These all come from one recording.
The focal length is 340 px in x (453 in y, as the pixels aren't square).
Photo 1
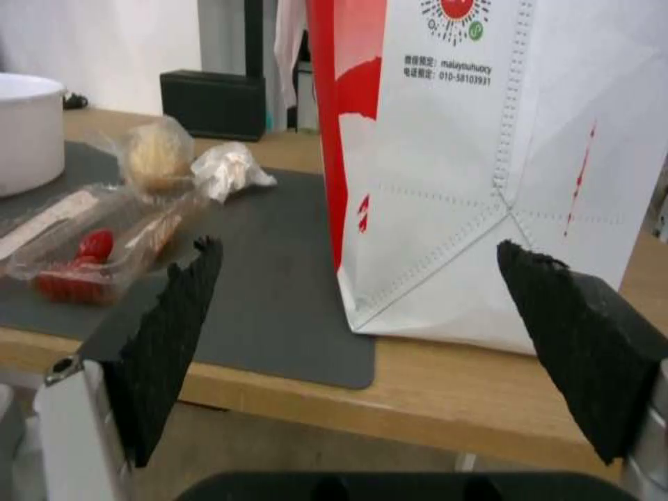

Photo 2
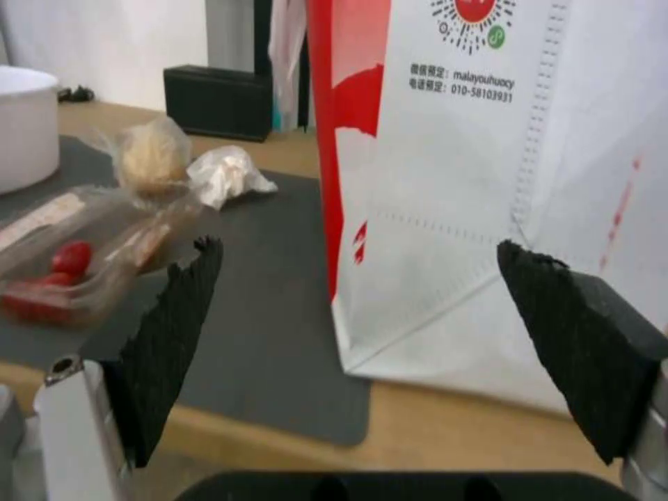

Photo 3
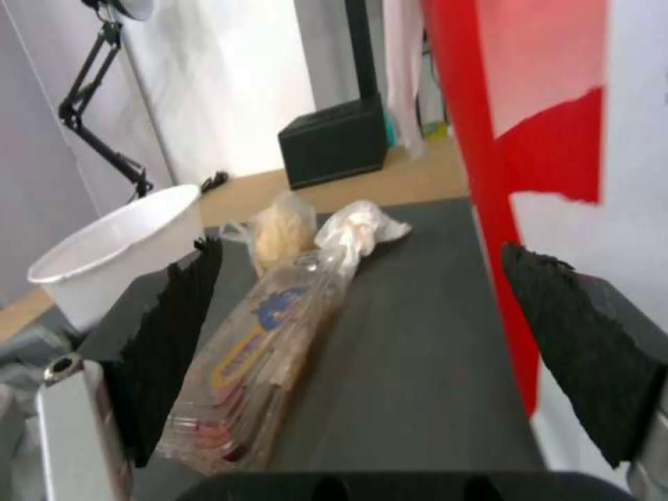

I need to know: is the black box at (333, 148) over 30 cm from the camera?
yes
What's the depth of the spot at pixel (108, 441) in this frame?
6.2 cm
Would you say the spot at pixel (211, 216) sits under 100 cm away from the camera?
yes
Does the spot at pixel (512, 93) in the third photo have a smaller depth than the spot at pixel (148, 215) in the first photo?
yes
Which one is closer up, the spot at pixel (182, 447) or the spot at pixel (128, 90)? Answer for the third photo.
the spot at pixel (182, 447)
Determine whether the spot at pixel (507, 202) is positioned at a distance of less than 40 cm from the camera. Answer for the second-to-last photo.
yes
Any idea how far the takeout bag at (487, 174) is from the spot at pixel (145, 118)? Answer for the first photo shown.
88.2 cm
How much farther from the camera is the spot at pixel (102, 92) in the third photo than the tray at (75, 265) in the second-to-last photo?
73.2 cm
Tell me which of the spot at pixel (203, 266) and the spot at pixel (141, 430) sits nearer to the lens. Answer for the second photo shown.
the spot at pixel (141, 430)
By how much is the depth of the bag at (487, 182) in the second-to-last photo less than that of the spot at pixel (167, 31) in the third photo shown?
70.9 cm
